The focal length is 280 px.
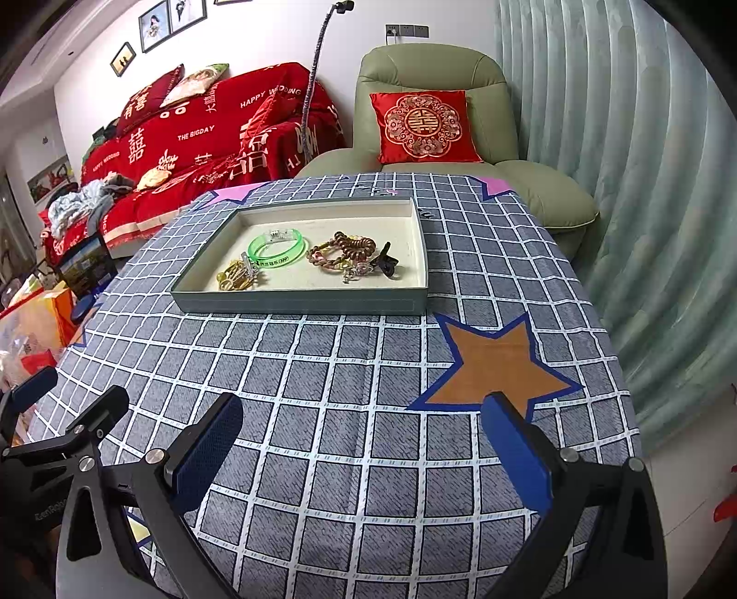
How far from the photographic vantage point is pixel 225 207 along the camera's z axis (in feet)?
1.745

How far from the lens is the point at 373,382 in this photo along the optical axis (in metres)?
0.227

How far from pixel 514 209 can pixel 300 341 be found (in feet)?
1.391

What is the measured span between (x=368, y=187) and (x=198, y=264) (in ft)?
1.136

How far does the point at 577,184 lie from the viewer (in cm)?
65.6

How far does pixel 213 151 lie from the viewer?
135.9 centimetres

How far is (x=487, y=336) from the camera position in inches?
9.88

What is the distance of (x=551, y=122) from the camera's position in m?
0.771

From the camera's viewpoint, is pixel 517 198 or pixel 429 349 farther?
pixel 517 198

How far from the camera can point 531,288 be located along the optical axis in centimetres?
29.5

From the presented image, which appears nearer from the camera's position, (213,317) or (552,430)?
(552,430)

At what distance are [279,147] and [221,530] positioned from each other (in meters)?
1.079

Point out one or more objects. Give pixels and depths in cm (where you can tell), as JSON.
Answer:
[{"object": "green bangle", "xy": [277, 250]}, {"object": "curtain", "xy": [622, 161]}, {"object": "grey-green tray", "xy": [299, 302], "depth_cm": 27.2}]

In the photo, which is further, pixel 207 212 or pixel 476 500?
pixel 207 212

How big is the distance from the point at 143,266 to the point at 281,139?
2.364 ft

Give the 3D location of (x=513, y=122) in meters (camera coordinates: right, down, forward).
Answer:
(0.719, -0.910, 0.962)

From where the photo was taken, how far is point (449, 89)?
36.84 inches

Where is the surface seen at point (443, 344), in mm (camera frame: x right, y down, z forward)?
(75, 27, 248)
